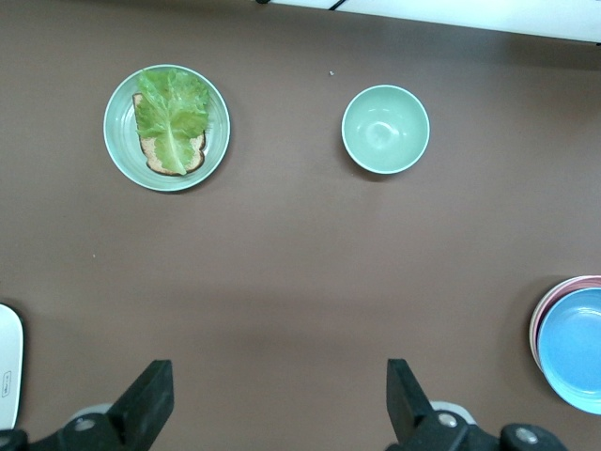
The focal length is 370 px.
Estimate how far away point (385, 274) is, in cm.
60.7
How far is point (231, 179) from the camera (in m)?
0.599
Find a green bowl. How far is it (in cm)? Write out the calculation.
Location: (385, 121)
Edges: (385, 85), (385, 173)
Size in pixels = 173 - 85 = 88 px
Physical size ≈ 13.4 cm
Distance = focal length × physical size / size in pixels = 370 × 13.4 / 88 = 56.3 cm
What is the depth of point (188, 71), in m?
0.569
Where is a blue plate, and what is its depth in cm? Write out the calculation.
Location: (570, 328)
Edges: (569, 294), (569, 403)
Size in pixels = 403 - 294 = 109 px
Physical size ≈ 17.5 cm
Distance = focal length × physical size / size in pixels = 370 × 17.5 / 109 = 59.4 cm
